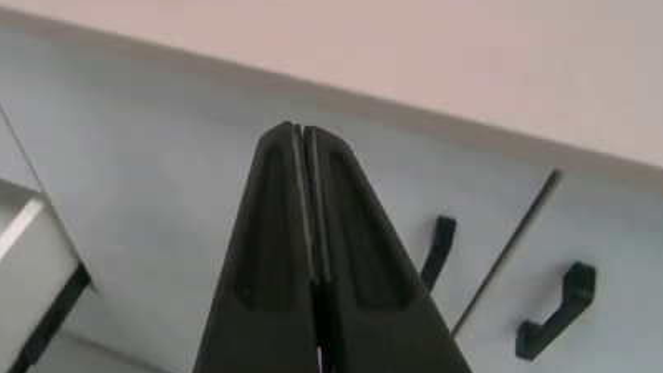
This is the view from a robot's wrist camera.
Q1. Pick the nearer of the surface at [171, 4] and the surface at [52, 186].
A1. The surface at [171, 4]

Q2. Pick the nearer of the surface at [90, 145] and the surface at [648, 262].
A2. The surface at [648, 262]

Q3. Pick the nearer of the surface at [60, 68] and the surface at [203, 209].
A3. The surface at [60, 68]

